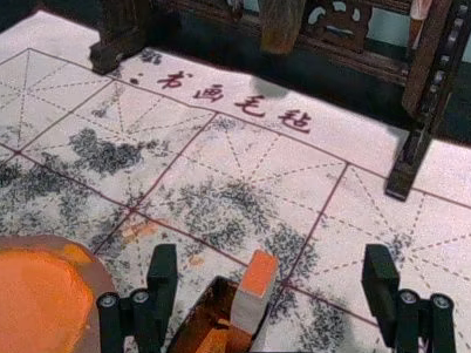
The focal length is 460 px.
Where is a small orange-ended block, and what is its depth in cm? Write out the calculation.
Location: (256, 287)
Edge pixels: (233, 299), (264, 310)
Span in pixels = √((264 - 233)² + (310 - 299)²) = 33 px
Actual span ≈ 1.1 cm
Depth = focal length · actual span / span in pixels = 460 · 1.1 / 33 = 15.3 cm
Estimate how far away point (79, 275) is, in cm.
22.2
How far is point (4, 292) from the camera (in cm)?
21.5
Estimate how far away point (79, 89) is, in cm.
36.5
